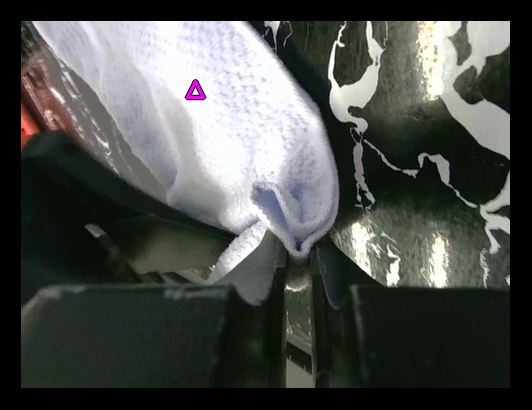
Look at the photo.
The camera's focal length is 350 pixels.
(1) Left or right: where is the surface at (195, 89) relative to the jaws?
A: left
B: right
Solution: A: left
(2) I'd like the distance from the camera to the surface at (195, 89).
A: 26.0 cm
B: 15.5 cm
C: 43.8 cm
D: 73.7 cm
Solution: B: 15.5 cm
